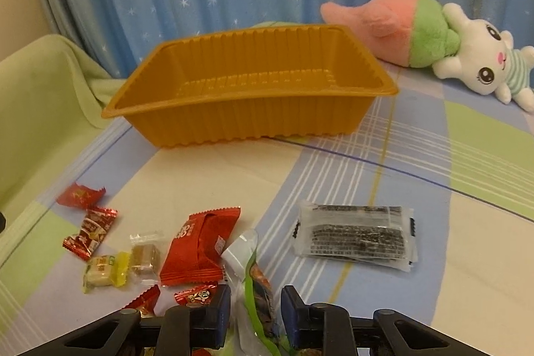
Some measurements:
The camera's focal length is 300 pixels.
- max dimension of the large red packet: 6 cm
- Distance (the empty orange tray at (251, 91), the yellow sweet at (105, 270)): 19 cm
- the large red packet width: 4 cm
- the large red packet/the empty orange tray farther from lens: the empty orange tray
